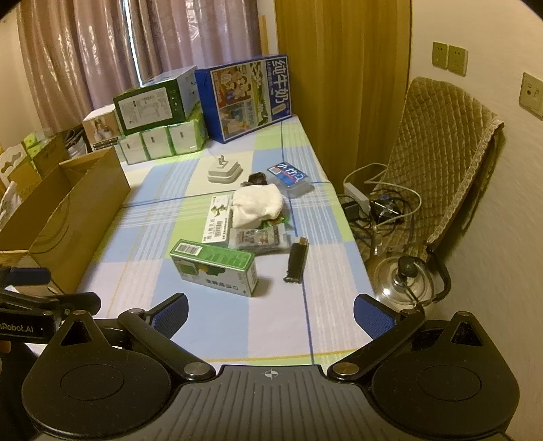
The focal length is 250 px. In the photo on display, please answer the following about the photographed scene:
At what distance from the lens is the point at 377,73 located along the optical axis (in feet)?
2.441

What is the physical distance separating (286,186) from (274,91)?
16.63 inches

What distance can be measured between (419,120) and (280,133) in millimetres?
483

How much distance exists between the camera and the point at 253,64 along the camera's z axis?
23.92 inches

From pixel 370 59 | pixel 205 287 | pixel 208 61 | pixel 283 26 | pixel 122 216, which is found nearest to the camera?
pixel 205 287

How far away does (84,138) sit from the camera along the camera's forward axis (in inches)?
54.78

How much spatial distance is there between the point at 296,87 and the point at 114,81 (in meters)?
1.395

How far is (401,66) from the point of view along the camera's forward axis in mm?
714

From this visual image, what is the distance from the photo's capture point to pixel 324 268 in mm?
363

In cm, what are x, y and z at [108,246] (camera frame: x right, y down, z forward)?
(-32.7, 2.4, 43.7)

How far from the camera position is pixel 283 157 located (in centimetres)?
61.0

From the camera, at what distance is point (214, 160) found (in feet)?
2.079

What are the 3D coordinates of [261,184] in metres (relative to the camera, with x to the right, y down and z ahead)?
(-0.016, -0.092, 0.460)

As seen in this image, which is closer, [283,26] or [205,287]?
[205,287]

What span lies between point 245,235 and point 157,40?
1594mm

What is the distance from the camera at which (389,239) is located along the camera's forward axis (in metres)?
0.828

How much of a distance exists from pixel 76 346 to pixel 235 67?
2.359 ft

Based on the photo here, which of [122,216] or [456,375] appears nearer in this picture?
[456,375]

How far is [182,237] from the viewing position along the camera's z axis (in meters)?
0.438

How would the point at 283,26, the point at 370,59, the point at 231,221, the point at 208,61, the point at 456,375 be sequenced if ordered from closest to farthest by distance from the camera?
the point at 456,375 → the point at 231,221 → the point at 283,26 → the point at 370,59 → the point at 208,61

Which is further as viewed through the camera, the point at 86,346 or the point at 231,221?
the point at 231,221

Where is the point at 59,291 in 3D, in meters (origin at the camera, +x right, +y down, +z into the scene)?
(-0.363, 0.098, 0.316)

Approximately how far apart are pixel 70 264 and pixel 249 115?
0.616 metres
